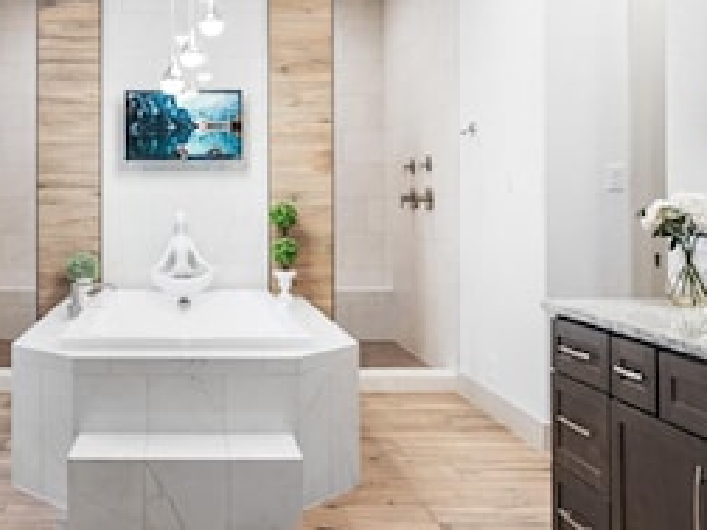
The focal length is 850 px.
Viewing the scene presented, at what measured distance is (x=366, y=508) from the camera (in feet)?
11.0

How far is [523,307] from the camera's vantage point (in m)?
4.54

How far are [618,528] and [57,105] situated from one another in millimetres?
4037

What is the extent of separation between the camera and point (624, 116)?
426 centimetres

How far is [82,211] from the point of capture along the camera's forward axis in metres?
5.13

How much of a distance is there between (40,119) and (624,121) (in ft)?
10.8

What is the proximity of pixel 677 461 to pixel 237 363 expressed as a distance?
5.15ft

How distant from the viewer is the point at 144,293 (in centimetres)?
512

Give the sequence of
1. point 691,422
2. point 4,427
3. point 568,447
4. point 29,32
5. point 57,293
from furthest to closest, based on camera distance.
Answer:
point 29,32 → point 57,293 → point 4,427 → point 568,447 → point 691,422

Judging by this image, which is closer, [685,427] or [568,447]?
[685,427]

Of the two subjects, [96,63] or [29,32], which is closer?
[96,63]

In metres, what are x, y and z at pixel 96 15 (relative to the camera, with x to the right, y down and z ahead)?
(-1.63, -1.58, 5.09)

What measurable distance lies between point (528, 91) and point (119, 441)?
2.65 m

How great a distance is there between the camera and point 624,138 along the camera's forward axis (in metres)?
4.26

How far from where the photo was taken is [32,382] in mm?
3269

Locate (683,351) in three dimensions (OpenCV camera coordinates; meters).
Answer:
(0.73, 0.19, 2.13)

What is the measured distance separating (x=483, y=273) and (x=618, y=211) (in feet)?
3.19

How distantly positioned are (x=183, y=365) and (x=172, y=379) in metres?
0.07

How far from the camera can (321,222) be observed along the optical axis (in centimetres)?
543

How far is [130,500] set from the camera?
286 centimetres

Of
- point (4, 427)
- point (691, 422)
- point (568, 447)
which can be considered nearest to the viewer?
point (691, 422)

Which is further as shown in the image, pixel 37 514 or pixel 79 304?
pixel 79 304

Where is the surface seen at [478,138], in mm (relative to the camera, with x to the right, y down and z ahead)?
(682, -741, 5120)
